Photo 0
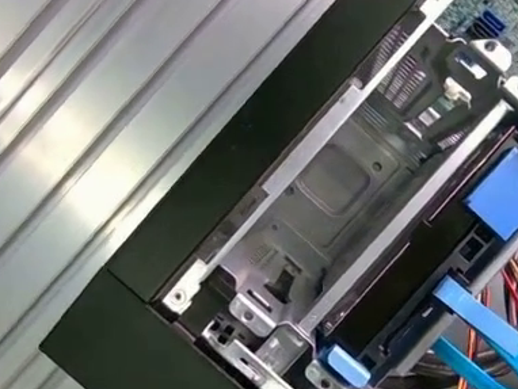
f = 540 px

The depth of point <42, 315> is 37 cm.
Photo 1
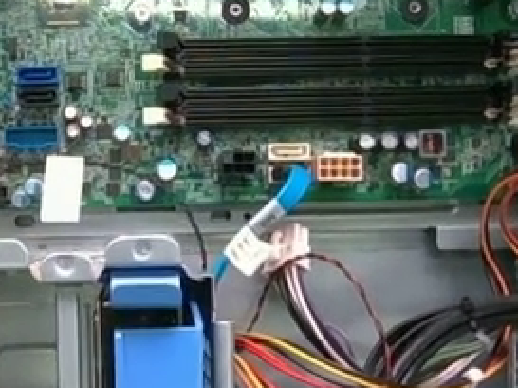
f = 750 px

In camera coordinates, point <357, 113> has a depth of 33 cm.
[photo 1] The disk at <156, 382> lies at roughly 17 cm from the camera.
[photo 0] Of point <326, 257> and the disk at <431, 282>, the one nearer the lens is the disk at <431, 282>.
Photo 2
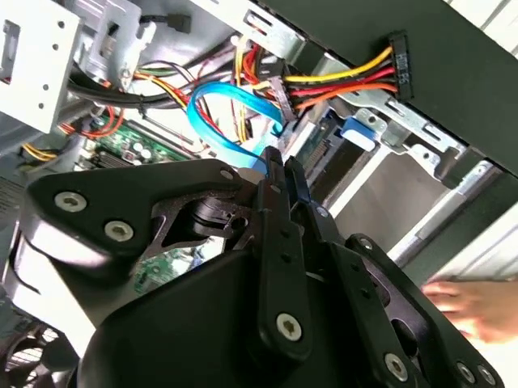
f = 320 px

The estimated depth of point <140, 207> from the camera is 8 cm.
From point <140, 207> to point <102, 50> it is 21 cm.
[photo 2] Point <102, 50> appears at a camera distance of 24 cm.
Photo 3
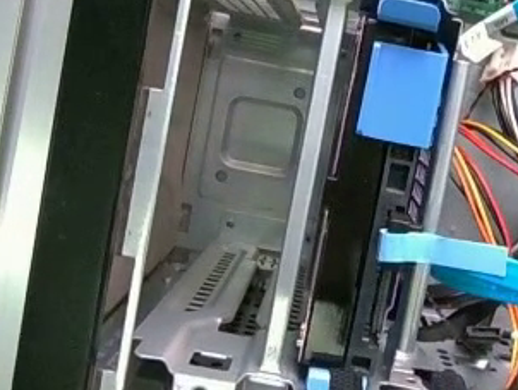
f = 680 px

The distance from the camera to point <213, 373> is 20 cm.
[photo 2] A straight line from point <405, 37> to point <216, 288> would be 11 cm long.
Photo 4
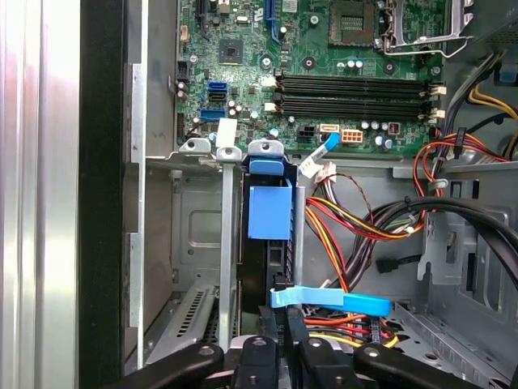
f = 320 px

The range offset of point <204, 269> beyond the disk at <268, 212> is 16 cm.
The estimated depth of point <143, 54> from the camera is 14 cm.
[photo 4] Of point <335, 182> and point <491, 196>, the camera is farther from point <335, 182>.
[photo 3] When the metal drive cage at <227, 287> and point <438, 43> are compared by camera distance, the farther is the metal drive cage at <227, 287>.
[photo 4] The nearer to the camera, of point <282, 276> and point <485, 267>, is point <282, 276>.
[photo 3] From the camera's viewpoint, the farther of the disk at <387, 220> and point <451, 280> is point <451, 280>.
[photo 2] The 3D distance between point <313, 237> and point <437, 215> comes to 9 cm.
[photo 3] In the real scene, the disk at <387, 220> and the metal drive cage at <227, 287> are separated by 10 cm, point to point.
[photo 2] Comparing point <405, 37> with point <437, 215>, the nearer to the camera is point <405, 37>.
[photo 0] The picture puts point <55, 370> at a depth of 37 cm.
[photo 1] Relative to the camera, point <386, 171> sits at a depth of 33 cm.
